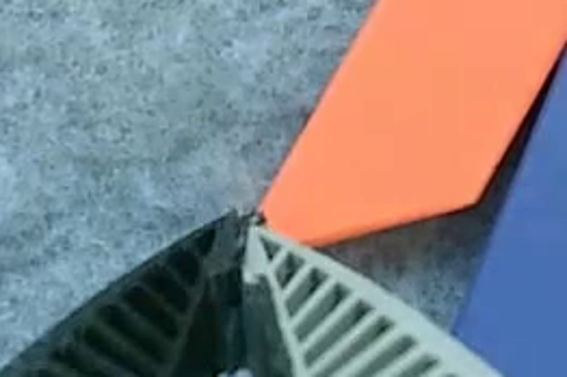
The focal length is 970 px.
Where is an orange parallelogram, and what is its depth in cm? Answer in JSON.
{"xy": [442, 76], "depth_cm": 13.2}
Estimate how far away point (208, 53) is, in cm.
14.9
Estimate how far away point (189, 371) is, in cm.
10.5
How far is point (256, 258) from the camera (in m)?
0.119
